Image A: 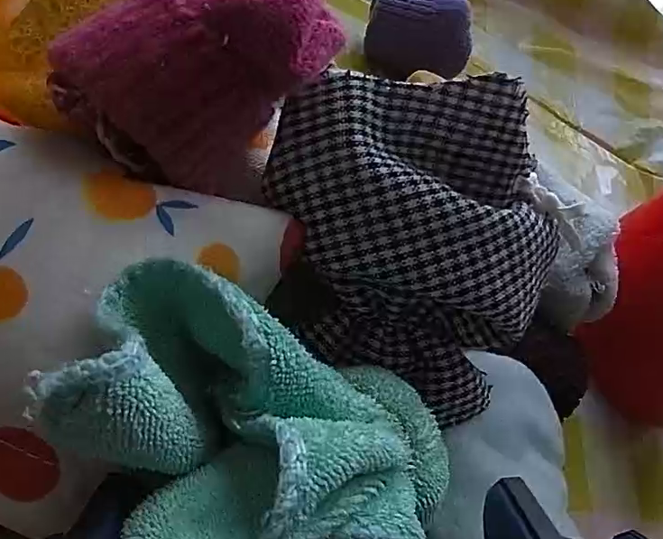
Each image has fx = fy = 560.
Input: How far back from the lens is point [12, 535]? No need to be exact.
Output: It's 10 cm away.
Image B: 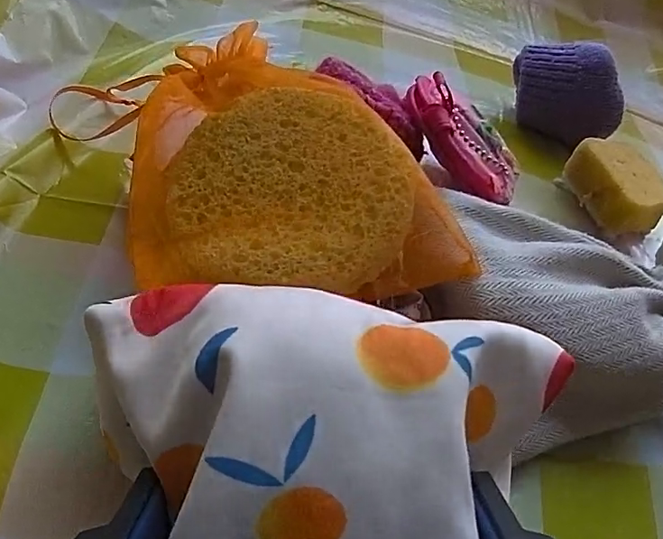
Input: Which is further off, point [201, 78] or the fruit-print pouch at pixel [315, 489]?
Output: That's point [201, 78].
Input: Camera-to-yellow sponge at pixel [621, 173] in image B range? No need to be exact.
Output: Close to 26 cm.
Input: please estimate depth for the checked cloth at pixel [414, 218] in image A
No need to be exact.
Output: I'd estimate 15 cm.
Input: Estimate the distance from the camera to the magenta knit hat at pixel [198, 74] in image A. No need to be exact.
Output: It's 12 cm away.
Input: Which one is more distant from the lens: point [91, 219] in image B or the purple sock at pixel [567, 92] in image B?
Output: The purple sock at pixel [567, 92] in image B is the more distant one.
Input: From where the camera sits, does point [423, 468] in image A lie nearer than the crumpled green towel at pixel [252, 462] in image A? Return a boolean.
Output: False
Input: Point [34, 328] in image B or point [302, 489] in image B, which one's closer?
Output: Should be point [302, 489] in image B.
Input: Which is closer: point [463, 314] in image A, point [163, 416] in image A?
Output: Point [163, 416] in image A, I think.
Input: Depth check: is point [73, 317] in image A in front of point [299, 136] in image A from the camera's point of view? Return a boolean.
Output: True
